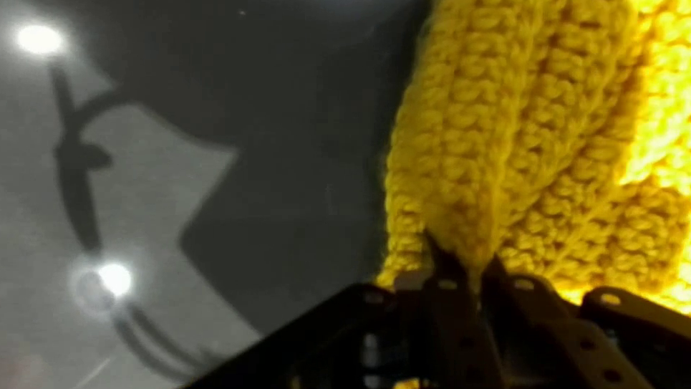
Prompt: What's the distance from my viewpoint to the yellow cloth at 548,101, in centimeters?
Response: Around 15.0 cm.

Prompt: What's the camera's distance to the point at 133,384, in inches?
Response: Depth: 8.9 in.

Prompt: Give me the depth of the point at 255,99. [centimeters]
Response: 18.6 cm or so.

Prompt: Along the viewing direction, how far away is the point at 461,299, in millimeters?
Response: Estimated at 118 mm.

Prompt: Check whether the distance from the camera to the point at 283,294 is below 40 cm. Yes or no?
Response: Yes

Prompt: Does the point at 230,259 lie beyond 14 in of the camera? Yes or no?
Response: No

